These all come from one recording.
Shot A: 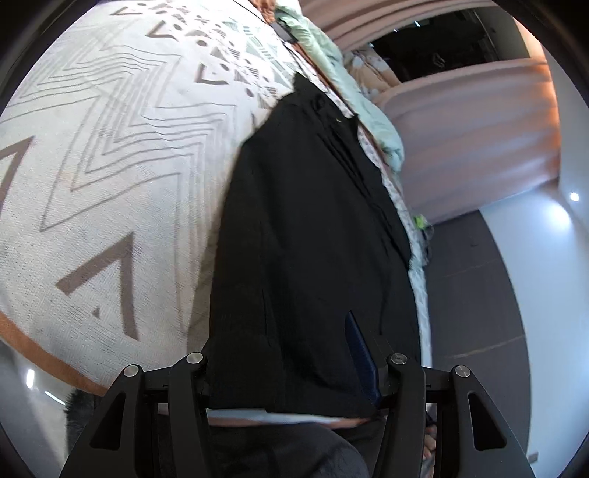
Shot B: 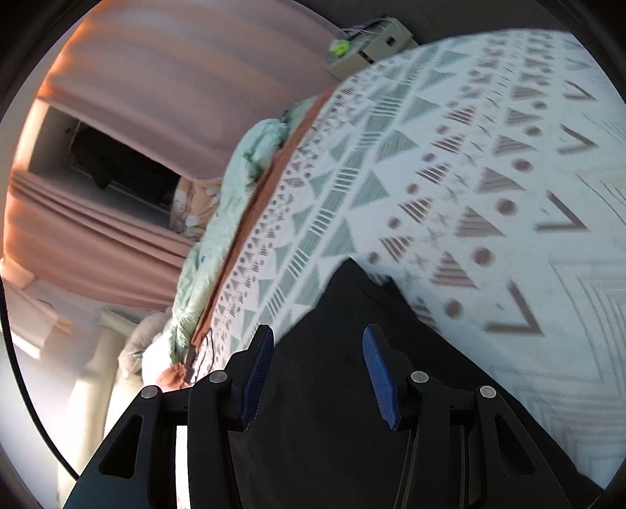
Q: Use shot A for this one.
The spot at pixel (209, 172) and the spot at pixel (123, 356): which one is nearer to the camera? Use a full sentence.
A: For the spot at pixel (209, 172) versus the spot at pixel (123, 356), closer to the camera is the spot at pixel (123, 356).
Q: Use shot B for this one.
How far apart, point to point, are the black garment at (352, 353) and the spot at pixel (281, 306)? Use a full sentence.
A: The direct distance between the black garment at (352, 353) and the spot at pixel (281, 306) works out to 0.208 m.
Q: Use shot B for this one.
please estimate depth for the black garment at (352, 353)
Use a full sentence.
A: The black garment at (352, 353) lies at roughly 0.222 m from the camera.
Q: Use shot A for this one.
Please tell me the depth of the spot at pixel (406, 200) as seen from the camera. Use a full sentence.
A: The camera is separated from the spot at pixel (406, 200) by 1.763 m.
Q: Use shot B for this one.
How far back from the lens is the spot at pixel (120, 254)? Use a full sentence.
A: Along the camera's viewing axis, the spot at pixel (120, 254) is 1.224 m out.
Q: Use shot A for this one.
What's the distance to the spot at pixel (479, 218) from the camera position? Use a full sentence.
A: The distance between the lens and the spot at pixel (479, 218) is 1.651 m.
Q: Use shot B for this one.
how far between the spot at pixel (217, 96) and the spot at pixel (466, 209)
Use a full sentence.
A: The segment joining the spot at pixel (217, 96) and the spot at pixel (466, 209) has a length of 1.389 m.
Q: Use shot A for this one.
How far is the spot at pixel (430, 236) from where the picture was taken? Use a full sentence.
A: The estimated depth of the spot at pixel (430, 236) from the camera is 1.793 m.
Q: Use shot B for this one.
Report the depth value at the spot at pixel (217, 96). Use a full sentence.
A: In camera coordinates, the spot at pixel (217, 96) has a depth of 0.997 m.
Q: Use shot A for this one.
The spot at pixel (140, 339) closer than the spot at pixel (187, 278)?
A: yes
